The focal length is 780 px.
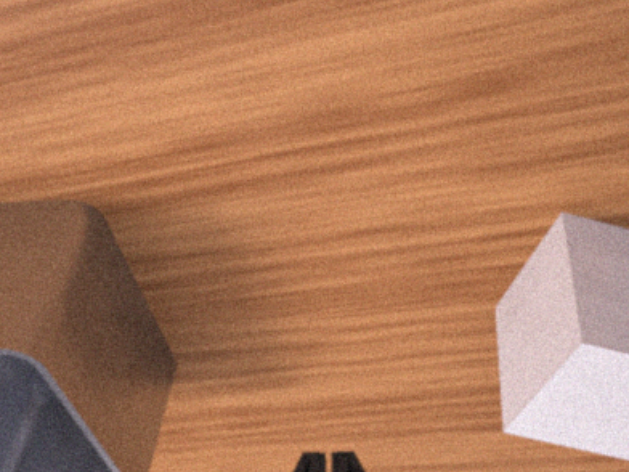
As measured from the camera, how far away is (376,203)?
273mm

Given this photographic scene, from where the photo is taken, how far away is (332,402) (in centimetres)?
36.9

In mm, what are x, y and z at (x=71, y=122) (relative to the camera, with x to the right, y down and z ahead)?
(-80, -37, 262)

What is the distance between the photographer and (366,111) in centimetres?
24.6

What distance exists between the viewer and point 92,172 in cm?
27.7

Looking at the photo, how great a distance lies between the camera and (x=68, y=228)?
279mm

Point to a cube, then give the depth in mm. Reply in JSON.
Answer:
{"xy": [615, 342], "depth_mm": 232}

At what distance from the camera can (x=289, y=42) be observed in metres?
0.231

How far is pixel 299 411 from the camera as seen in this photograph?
37.9cm

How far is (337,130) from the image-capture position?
25.2 cm

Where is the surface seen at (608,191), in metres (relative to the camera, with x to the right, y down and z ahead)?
(0.098, -0.015, 0.259)

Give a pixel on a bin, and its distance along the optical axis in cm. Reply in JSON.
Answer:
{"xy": [36, 312], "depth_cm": 25.3}
